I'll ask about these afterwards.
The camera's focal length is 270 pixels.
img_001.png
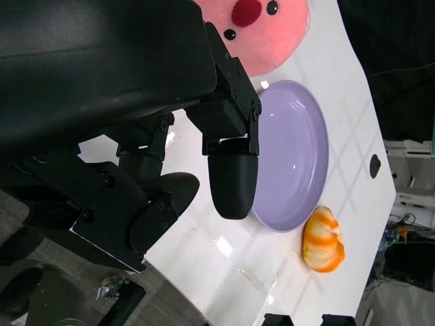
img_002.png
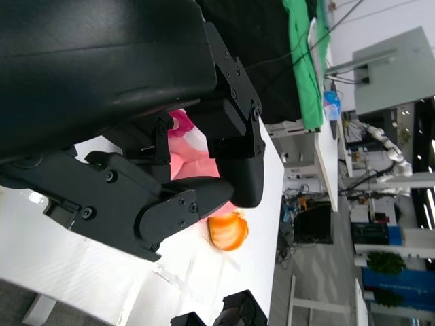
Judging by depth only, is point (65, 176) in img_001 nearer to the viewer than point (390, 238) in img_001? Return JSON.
{"estimate": true}

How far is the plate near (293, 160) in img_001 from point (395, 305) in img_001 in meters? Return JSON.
{"estimate_m": 3.415}

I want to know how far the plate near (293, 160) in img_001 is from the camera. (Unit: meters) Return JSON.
{"estimate_m": 0.404}

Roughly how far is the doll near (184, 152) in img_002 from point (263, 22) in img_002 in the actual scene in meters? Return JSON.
{"estimate_m": 0.646}

